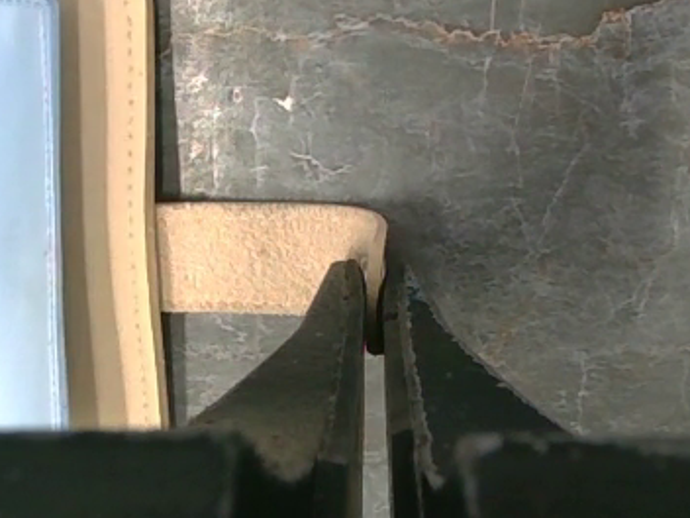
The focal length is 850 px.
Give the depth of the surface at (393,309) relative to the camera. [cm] 12.2 centimetres.
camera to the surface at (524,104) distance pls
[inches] Approximately 5.4 inches.
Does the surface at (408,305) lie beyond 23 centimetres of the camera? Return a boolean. False
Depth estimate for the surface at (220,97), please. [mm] 149 millimetres.
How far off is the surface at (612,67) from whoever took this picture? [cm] Its depth is about 13.3 centimetres.
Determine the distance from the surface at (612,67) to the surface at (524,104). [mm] Around 15 millimetres.
